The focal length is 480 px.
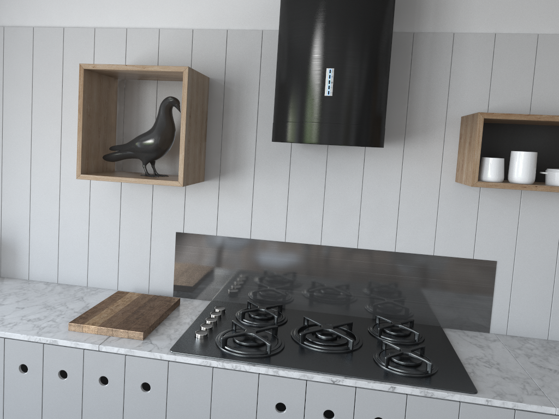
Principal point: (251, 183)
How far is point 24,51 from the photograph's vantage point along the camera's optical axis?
2.24 metres

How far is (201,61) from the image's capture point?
209 cm

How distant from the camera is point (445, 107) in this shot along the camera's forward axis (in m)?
1.93

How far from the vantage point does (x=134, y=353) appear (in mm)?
1624

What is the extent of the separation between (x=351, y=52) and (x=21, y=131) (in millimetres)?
1583

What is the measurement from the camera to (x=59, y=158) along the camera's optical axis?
224 cm

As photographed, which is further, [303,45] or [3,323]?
[3,323]

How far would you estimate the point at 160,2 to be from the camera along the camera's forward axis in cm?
211

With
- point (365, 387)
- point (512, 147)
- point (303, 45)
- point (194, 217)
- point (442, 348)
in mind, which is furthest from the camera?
point (194, 217)

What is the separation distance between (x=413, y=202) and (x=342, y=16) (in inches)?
32.7

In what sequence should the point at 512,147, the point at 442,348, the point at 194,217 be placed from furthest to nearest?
the point at 194,217, the point at 512,147, the point at 442,348

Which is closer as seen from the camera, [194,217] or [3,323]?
[3,323]

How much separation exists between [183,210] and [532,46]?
156 centimetres

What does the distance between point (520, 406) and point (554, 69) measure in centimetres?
123

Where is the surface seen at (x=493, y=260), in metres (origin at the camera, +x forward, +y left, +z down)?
(1.93, -0.97, 0.31)

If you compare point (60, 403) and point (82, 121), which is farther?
point (82, 121)

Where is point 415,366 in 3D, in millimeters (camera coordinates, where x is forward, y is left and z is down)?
(1577, -538, 599)

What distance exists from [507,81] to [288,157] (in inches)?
35.5

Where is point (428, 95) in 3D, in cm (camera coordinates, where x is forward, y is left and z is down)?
(193, -71, -35)

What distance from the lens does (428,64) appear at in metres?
1.92

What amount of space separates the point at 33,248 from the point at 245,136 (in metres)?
1.16

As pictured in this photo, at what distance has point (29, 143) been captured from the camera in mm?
2268

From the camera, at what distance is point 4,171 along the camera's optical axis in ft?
7.56
